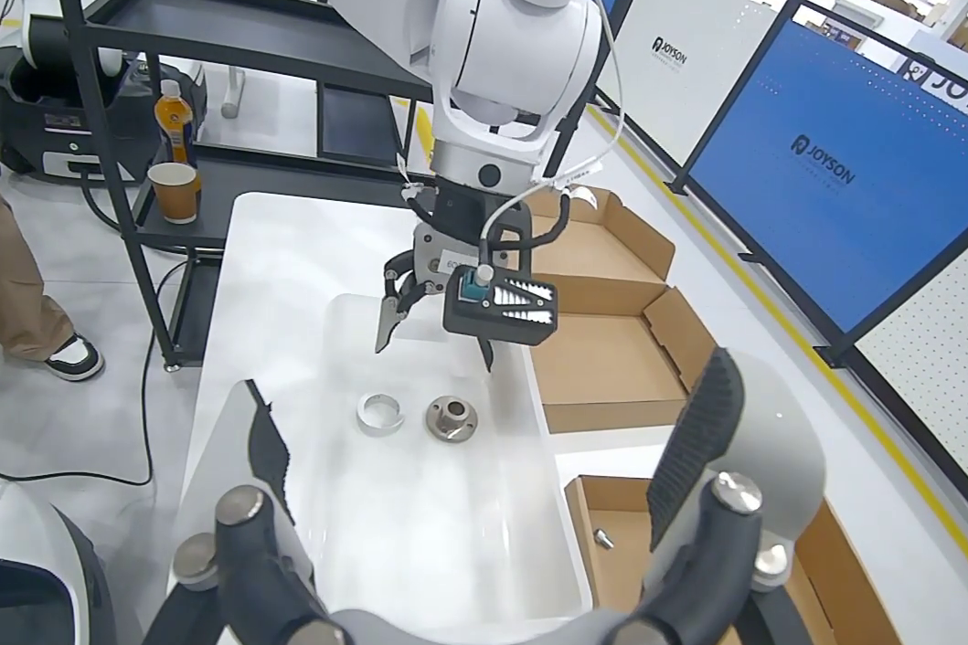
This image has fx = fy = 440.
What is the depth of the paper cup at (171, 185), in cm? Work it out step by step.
Actual size ~ 10.8 cm
Edges: (171, 162), (173, 222)
Apparent size = sqrt((173 - 171)**2 + (222 - 162)**2) = 60 px
Distance from the camera = focal length * actual size / apparent size = 440 * 10.8 / 60 = 79.2 cm
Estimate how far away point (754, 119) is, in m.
2.209
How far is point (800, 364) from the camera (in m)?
1.711
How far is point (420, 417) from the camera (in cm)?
45.4
